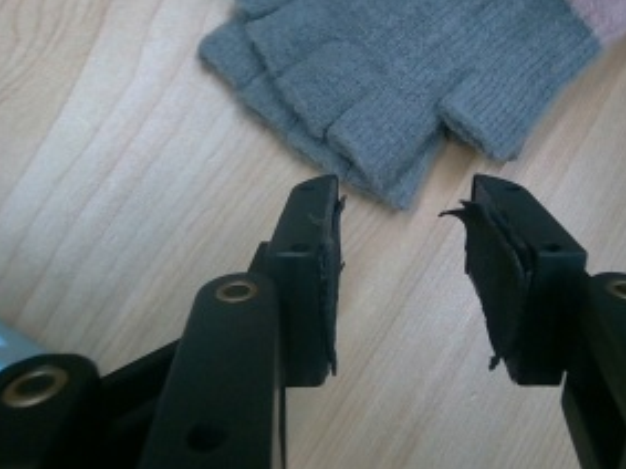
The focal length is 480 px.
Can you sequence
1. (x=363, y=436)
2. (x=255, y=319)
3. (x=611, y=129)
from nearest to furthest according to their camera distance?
(x=255, y=319) < (x=363, y=436) < (x=611, y=129)

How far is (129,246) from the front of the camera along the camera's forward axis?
165 millimetres

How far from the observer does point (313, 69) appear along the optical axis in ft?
0.555

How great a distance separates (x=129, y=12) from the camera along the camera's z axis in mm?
180

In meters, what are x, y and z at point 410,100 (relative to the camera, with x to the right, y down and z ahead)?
(0.035, -0.048, 0.168)

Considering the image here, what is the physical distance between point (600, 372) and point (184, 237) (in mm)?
132

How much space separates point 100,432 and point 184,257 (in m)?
0.101

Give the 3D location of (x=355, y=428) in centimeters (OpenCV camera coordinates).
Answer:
(1.4, 6.3, 15.7)

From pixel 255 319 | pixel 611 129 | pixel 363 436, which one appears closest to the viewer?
pixel 255 319

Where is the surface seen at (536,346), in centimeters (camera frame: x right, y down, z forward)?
(3.9, 2.0, 8.0)

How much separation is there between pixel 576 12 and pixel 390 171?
104mm

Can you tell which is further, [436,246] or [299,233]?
[436,246]

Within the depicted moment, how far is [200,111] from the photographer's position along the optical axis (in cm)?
17.4

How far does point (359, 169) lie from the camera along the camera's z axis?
0.164 metres

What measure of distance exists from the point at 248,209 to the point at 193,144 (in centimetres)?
3.0

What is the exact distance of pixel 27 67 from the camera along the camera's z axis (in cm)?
17.5

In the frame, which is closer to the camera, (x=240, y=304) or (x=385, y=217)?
(x=240, y=304)

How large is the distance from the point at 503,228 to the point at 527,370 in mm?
26

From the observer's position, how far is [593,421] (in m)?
0.067

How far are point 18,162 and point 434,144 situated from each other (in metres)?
0.140

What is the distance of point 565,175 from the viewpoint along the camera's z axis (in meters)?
0.175

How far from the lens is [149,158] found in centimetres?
17.0
